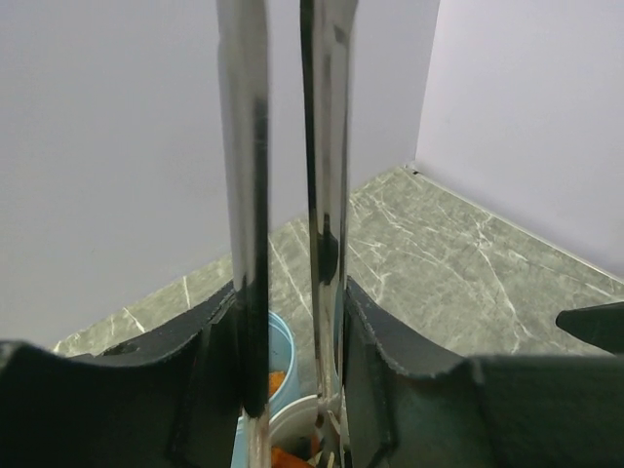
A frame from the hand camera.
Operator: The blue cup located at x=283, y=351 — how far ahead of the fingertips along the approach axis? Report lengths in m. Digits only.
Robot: 0.058
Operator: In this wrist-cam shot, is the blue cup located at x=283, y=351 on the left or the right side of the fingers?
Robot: left
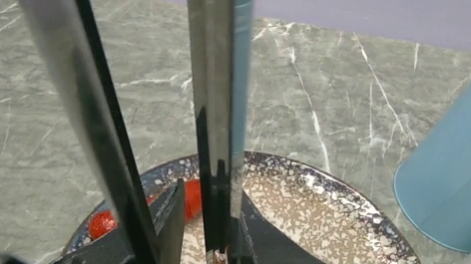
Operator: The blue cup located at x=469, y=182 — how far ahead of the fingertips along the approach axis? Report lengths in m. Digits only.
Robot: 0.084
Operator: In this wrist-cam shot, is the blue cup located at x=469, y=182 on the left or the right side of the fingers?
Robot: right
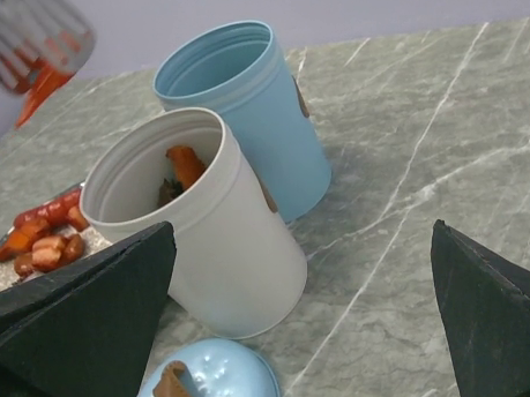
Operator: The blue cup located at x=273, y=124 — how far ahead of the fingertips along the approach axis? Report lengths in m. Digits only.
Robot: 0.186
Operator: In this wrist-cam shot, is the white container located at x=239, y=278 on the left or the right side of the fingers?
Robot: left
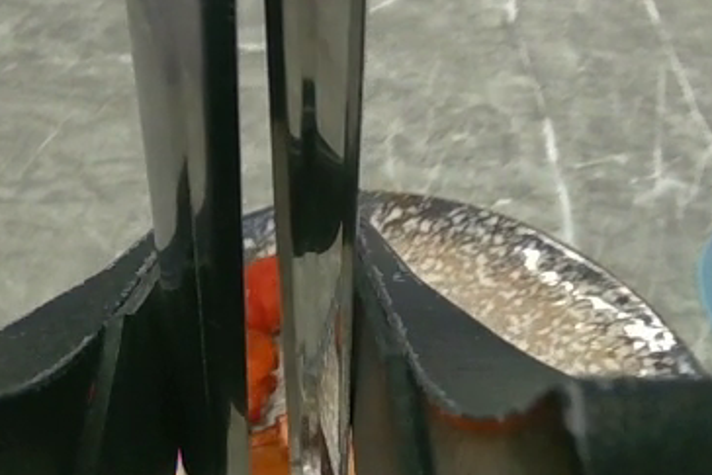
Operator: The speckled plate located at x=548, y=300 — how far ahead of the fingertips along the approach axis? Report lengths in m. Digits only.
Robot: 0.082
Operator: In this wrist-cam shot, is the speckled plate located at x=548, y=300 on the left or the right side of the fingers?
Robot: right
